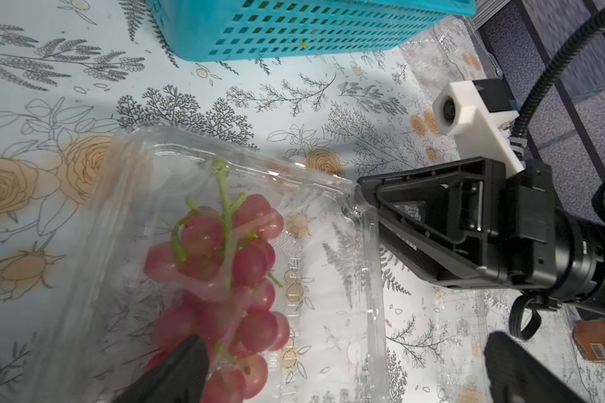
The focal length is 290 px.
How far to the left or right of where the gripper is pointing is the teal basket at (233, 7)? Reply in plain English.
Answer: The left/right displacement of the teal basket at (233, 7) relative to the tool tip is 2.3 inches left.
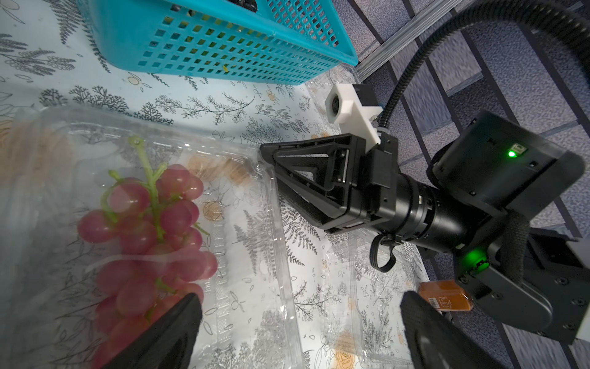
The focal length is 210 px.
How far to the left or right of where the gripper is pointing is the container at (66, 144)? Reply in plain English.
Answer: The left/right displacement of the container at (66, 144) relative to the tool tip is 6.1 inches left.
